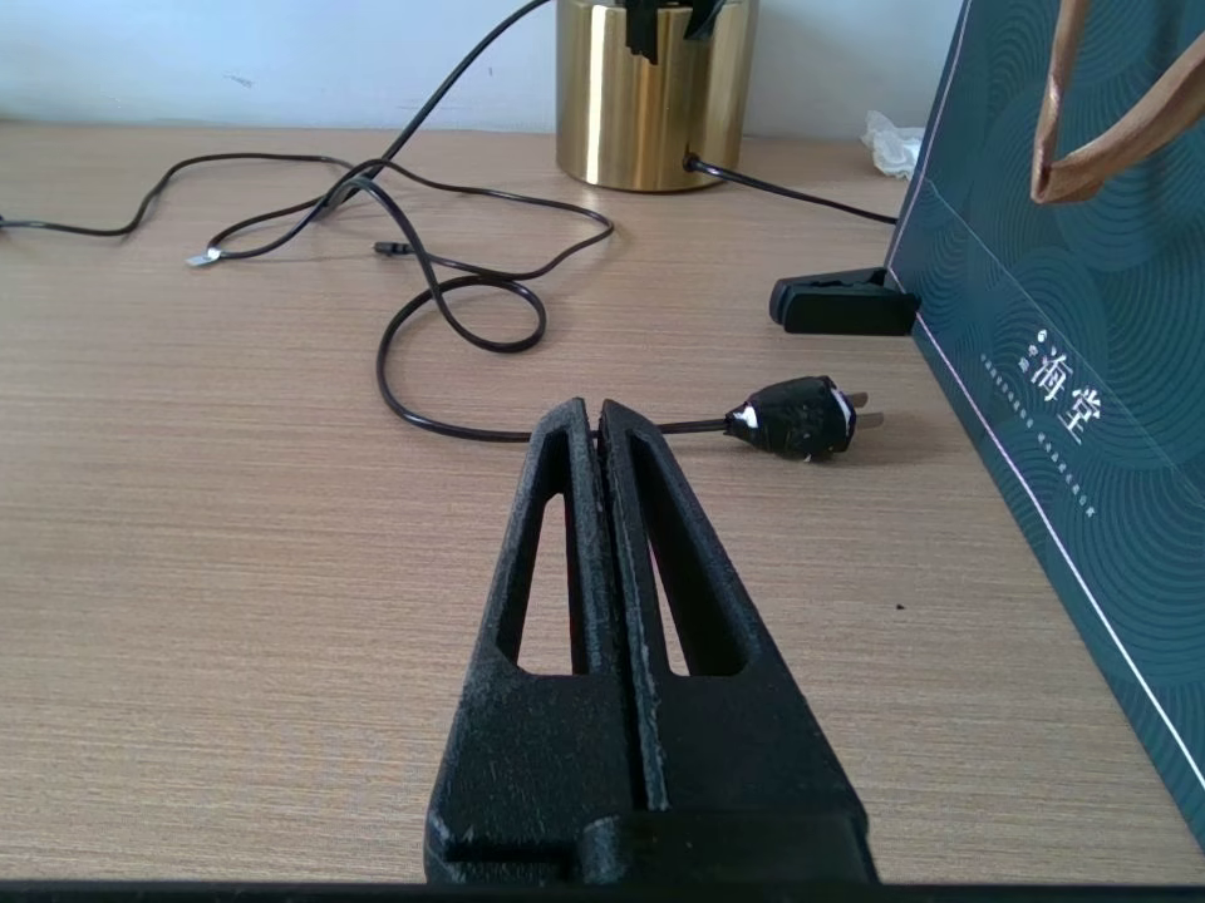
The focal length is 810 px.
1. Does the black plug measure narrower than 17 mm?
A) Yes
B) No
B) No
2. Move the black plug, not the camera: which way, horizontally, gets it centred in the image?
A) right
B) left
B) left
